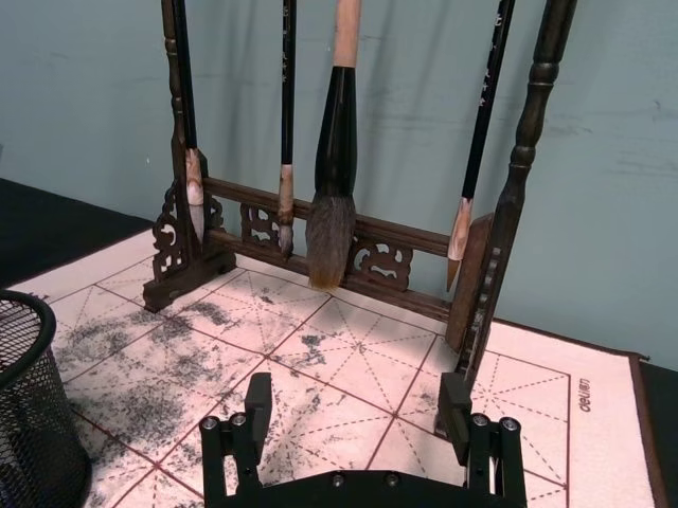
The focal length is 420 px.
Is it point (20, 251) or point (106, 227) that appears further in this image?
point (106, 227)

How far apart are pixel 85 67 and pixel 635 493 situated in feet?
2.006

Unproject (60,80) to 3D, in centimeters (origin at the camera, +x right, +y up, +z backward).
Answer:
(-32.9, 20.7, -49.4)

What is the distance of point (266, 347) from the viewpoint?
308 millimetres

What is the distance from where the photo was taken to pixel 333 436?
241 mm

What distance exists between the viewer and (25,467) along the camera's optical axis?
0.545ft

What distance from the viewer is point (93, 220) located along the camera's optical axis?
0.497m

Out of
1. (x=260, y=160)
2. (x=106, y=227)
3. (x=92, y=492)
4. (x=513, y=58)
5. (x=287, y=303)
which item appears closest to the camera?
(x=92, y=492)

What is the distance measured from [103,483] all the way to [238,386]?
8.8cm

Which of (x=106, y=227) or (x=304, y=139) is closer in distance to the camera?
(x=304, y=139)

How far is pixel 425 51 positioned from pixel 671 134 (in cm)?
17.7

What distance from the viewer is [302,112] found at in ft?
1.241

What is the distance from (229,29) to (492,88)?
280mm

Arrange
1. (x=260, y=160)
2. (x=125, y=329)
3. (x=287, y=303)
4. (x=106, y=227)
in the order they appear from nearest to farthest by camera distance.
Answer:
(x=125, y=329) → (x=287, y=303) → (x=260, y=160) → (x=106, y=227)

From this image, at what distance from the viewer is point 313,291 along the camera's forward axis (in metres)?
0.381

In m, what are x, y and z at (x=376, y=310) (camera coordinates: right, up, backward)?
(0.035, -0.049, -0.361)

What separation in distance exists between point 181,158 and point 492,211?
0.815ft

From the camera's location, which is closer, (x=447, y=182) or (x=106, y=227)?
(x=447, y=182)

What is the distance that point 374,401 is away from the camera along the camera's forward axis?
0.267 m

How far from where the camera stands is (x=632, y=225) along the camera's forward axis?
299 mm

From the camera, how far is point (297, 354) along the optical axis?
30.4 centimetres

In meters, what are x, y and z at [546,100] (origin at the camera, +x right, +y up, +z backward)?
(0.101, 0.074, -0.200)

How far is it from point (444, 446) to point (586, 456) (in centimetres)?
8.1
